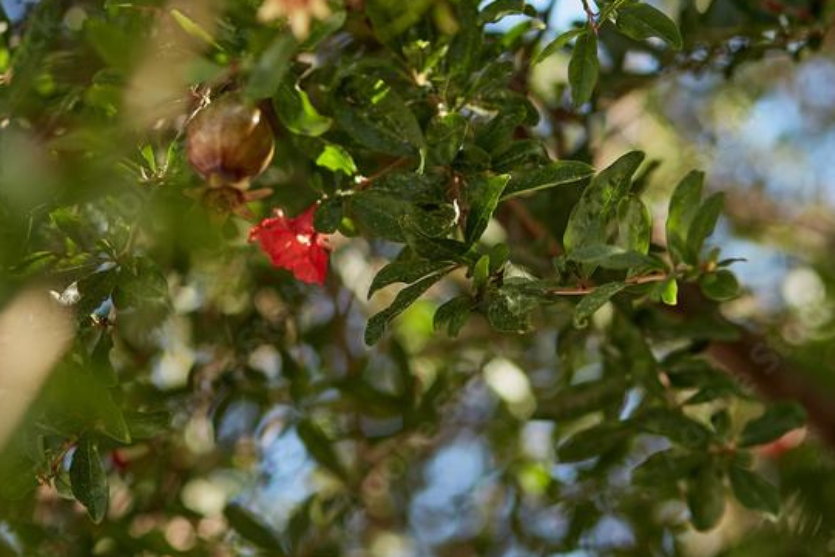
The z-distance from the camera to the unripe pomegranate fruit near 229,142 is sixty-four centimetres.
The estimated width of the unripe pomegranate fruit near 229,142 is four centimetres.
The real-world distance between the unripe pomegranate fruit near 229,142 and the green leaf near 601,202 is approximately seventeen centimetres.
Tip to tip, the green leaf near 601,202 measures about five centimetres.
